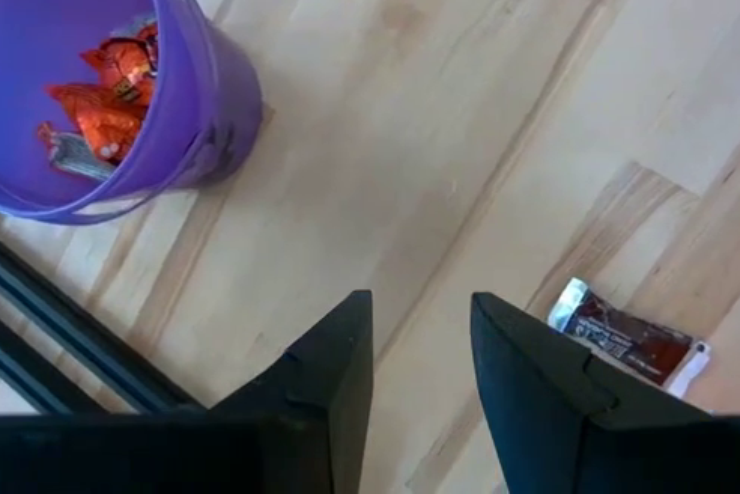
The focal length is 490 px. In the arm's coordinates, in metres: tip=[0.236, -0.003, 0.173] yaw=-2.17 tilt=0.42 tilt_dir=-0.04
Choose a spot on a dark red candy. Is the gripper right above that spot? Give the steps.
Dark red candy: pixel (630, 345)
Going straight down, the gripper lands at: (470, 261)
Error right in the image ≈ 0.085 m
Error up in the image ≈ -0.043 m
Image right, in the arm's axes = (cos(yaw), sin(yaw)) = (cos(-2.17), sin(-2.17)) = (-0.564, -0.826)
Image up, in the arm's axes = (-sin(yaw), cos(yaw)) = (0.826, -0.564)
Move = error right · image right + error up · image up = 0.085 · (-0.564, -0.826) + (-0.043) · (0.826, -0.564) = (-0.083, -0.046) m
New position = tip + move = (0.236, -0.003) + (-0.083, -0.046) = (0.153, -0.049) m
Distance to move = √((-0.083)² + (-0.046)²) = 0.095 m
Lined up (within 0.02 m)? 0.095 ≥ 0.02, so no
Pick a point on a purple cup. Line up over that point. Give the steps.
Purple cup: pixel (75, 89)
Going straight down, the gripper lands at: (470, 261)
Error right in the image ≈ -0.232 m
Error up in the image ≈ 0.106 m
Image right, in the arm's axes = (cos(yaw), sin(yaw)) = (cos(-2.17), sin(-2.17)) = (-0.564, -0.826)
Image up, in the arm's axes = (-sin(yaw), cos(yaw)) = (0.826, -0.564)
Move = error right · image right + error up · image up = -0.232 · (-0.564, -0.826) + 0.106 · (0.826, -0.564) = (0.218, 0.132) m
New position = tip + move = (0.236, -0.003) + (0.218, 0.132) = (0.454, 0.129) m
Distance to move = √(0.218² + 0.132²) = 0.255 m
Lined up already (within 0.02 m)? 0.255 ≥ 0.02, so no
